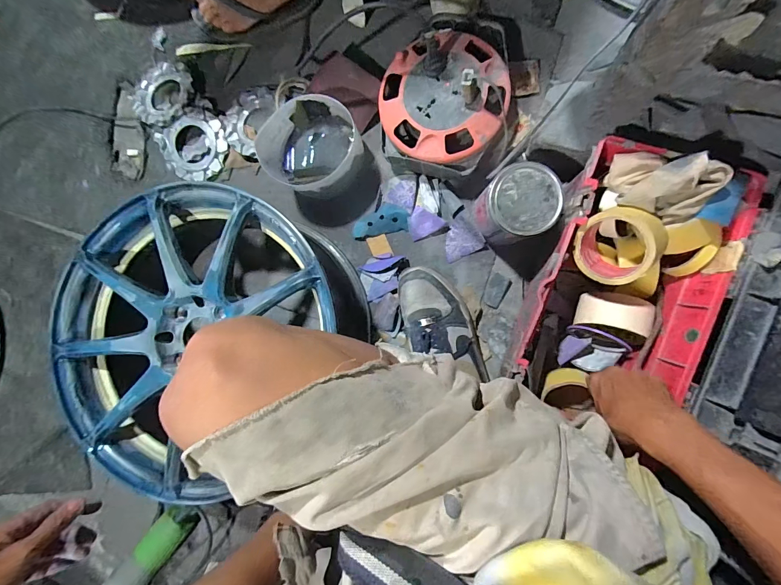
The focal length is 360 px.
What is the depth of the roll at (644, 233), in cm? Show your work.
Opposite edges: (574, 245), (666, 245)
Real span ≈ 12.3 cm
Apparent span = 666 - 574 = 92 px
Depth = focal length × real span / apparent span = 360 × 12.3 / 92 = 48.1 cm
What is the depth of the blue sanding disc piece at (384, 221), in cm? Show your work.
Opposite edges: (352, 228), (409, 214)
Real span ≈ 10.5 cm
Apparent span = √((409 - 352)² + (228 - 214)²) = 59 px
Depth = focal length × real span / apparent span = 360 × 10.5 / 59 = 64.1 cm
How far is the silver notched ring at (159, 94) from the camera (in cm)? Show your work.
Opposite edges: (162, 61), (162, 127)
Real span ≈ 13.3 cm
Apparent span = 127 - 61 = 66 px
Depth = focal length × real span / apparent span = 360 × 13.3 / 66 = 72.5 cm
